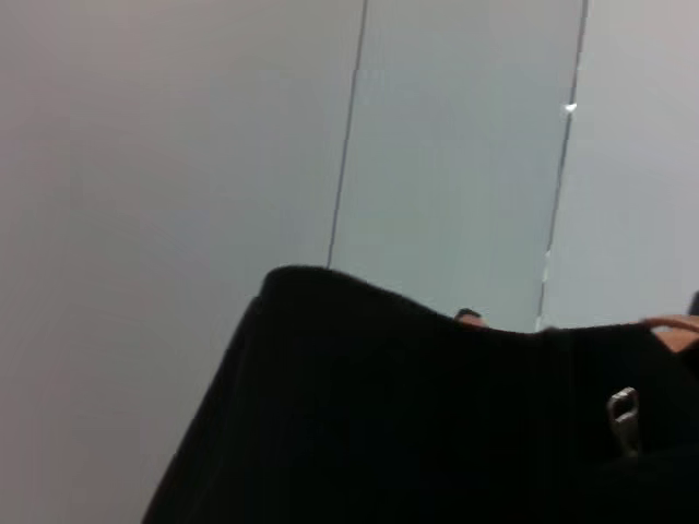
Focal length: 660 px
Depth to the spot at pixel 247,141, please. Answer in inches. 19
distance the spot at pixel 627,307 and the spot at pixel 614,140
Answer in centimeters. 21
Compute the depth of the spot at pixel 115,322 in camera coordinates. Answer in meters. 0.42
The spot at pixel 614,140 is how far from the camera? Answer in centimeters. 83
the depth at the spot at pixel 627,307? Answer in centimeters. 80
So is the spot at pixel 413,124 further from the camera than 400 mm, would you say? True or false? True.
